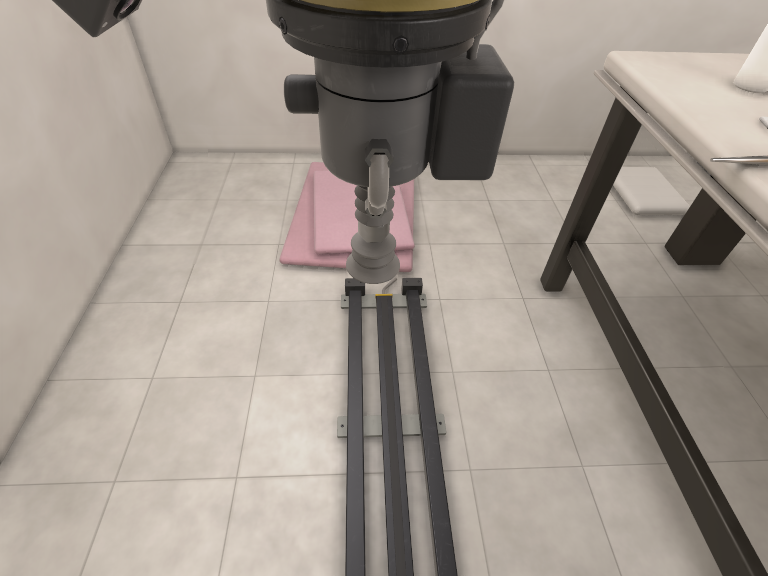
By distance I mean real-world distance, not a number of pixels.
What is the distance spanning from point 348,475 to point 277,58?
1.70 meters

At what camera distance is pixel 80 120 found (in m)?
1.45

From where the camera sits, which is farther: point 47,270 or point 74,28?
point 74,28

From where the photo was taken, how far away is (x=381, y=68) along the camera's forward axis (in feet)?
0.40

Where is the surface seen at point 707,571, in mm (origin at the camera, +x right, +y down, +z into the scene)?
(741, 649, 1007)

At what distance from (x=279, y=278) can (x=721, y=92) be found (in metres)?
1.34

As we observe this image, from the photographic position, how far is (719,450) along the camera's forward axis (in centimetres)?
120.8

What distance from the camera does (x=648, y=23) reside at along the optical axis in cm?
185.5

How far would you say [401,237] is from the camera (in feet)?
5.54

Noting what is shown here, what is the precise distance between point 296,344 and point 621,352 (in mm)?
938

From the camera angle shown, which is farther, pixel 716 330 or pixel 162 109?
pixel 162 109

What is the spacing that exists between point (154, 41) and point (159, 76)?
142 mm

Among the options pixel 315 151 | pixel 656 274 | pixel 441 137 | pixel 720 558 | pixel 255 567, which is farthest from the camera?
pixel 315 151

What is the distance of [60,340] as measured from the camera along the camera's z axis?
1.34 meters

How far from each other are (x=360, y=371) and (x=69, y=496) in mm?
777

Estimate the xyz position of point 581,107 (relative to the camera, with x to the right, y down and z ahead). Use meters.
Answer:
(0.947, -0.866, 2.108)

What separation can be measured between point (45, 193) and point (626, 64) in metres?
1.61

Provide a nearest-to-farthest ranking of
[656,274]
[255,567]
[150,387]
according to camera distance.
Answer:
[255,567], [150,387], [656,274]

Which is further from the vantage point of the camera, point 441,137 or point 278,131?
point 278,131

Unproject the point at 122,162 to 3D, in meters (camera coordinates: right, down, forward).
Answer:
(-1.017, -0.488, 1.709)

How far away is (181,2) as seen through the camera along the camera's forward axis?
1724 mm

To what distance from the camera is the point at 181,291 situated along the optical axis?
1.54m

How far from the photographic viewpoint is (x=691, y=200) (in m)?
2.04
